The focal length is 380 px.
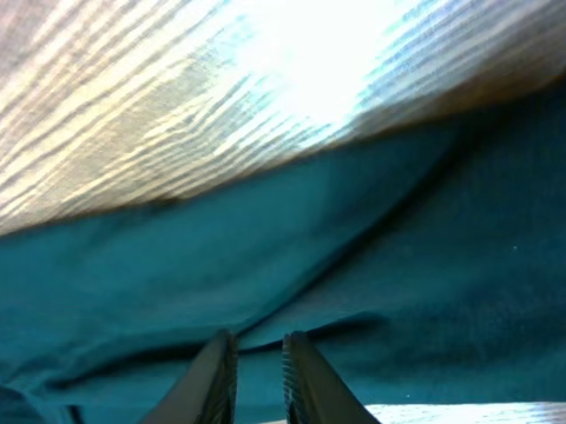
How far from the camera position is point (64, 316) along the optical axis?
256 millimetres

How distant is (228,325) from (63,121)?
0.470ft

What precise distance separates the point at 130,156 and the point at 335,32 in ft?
0.38

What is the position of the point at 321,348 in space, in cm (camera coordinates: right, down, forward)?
(2.0, 7.1, 20.1)

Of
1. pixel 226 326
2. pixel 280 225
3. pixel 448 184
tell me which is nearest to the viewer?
pixel 448 184

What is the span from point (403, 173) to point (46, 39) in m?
0.18

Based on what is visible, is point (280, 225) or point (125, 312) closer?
point (280, 225)

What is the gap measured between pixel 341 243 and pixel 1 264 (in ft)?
0.81

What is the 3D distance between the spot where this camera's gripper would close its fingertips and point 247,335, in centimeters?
12.2

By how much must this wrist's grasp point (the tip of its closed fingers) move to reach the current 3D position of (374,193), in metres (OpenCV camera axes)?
(0.045, -0.042, 0.069)

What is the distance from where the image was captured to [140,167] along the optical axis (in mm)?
194

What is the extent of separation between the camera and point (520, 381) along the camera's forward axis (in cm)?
17.7

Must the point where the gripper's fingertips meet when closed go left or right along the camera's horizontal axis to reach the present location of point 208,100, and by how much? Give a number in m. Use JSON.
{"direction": "left", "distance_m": 0.027}

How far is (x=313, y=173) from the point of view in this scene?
168 millimetres

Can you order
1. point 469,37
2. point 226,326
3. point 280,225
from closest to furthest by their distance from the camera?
1. point 469,37
2. point 280,225
3. point 226,326

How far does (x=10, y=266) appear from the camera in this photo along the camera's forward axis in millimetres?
262

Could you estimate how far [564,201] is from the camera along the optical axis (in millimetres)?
143

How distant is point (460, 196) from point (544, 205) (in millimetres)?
28

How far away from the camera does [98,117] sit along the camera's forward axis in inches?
7.36

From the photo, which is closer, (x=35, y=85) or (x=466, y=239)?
(x=466, y=239)

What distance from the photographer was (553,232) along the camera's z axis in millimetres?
150

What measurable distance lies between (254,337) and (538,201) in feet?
0.48

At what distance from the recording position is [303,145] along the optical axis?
0.17m

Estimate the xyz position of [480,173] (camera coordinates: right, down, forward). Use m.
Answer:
(0.073, -0.014, 0.146)

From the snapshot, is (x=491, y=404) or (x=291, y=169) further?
(x=491, y=404)

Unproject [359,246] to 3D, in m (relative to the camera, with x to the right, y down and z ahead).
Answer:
(0.034, 0.016, 0.175)

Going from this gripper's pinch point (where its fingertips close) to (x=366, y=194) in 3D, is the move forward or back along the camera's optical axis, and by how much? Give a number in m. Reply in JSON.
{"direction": "forward", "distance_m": 0.071}
